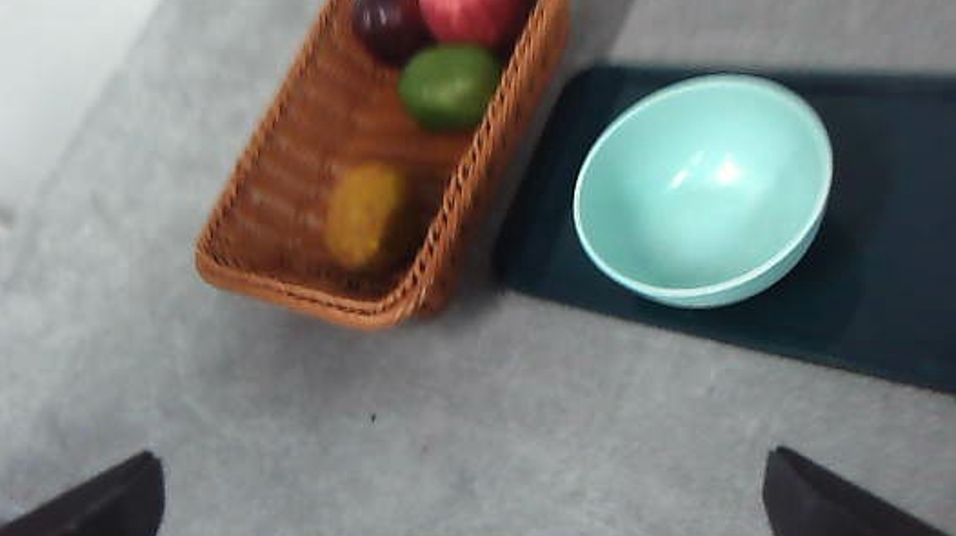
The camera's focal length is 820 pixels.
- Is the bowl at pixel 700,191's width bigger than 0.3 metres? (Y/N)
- N
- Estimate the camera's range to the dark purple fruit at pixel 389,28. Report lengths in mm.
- 544 millimetres
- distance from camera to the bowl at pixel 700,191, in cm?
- 43.7 centimetres
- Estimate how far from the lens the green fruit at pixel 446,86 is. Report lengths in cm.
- 49.9 centimetres
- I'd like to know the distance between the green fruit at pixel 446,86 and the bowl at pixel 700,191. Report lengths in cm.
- 16.6 centimetres
